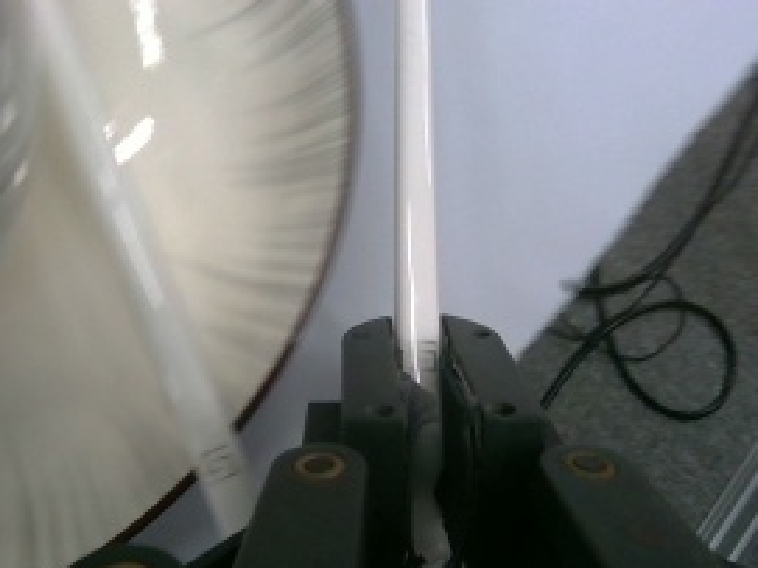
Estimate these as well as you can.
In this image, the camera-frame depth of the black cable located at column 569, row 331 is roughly 86.2 centimetres.
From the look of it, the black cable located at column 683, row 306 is 90.9 centimetres from the camera.
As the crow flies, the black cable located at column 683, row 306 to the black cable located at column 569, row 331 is 19.8 centimetres.
